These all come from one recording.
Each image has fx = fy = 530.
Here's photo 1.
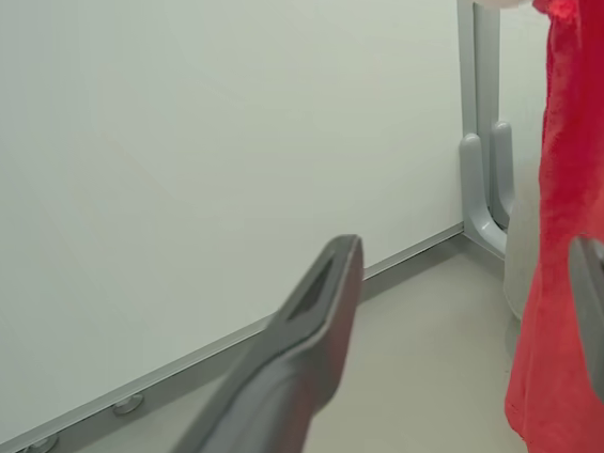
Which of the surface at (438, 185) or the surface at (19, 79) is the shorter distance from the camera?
the surface at (19, 79)

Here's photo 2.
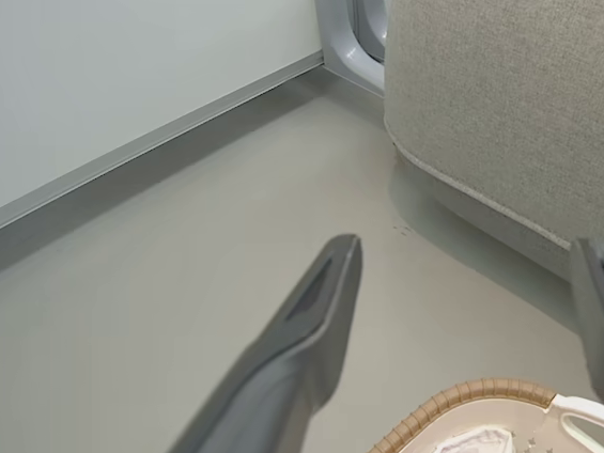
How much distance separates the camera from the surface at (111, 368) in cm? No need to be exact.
49 centimeters

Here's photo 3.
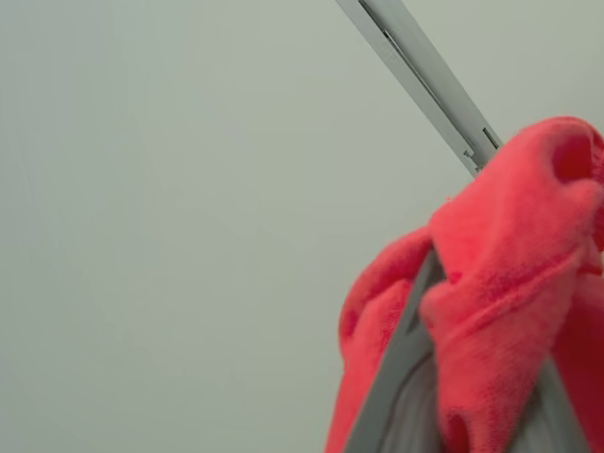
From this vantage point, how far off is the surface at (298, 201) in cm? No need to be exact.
57 centimeters

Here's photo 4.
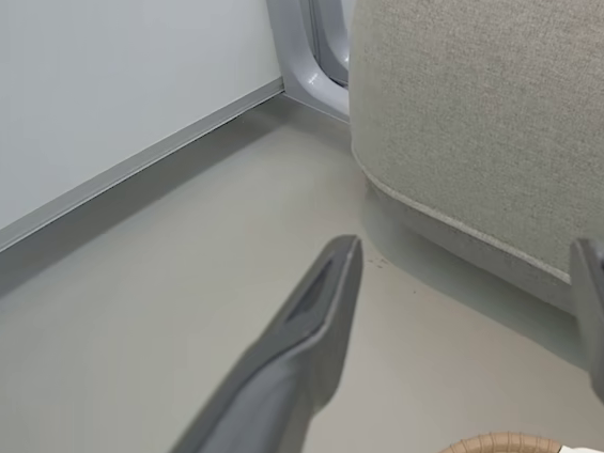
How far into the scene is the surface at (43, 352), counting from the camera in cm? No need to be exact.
50 centimeters

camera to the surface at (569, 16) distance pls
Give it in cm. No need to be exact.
28 centimeters

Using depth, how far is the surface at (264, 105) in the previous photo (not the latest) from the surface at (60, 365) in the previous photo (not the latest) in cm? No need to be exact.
30 centimeters

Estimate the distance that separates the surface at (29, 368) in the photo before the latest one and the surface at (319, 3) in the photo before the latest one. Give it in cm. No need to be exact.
45 centimeters

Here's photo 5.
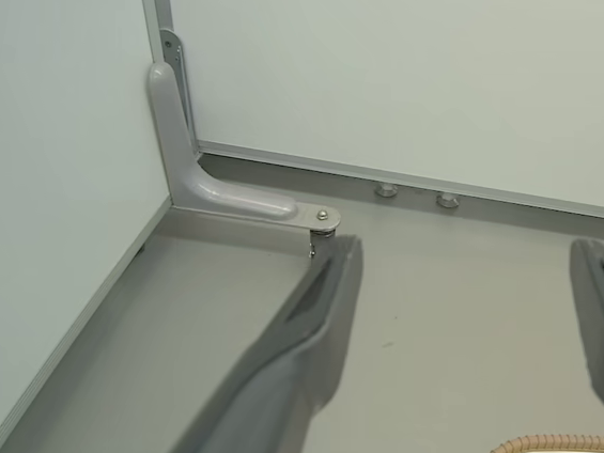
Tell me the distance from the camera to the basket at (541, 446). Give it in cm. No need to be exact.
38 centimeters

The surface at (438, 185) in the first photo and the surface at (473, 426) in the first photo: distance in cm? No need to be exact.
35 centimeters

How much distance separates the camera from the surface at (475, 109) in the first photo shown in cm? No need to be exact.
75 centimeters

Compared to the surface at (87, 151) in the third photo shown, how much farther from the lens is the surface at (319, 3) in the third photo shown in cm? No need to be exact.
11 centimeters

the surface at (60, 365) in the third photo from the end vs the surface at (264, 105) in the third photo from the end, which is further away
the surface at (264, 105) in the third photo from the end

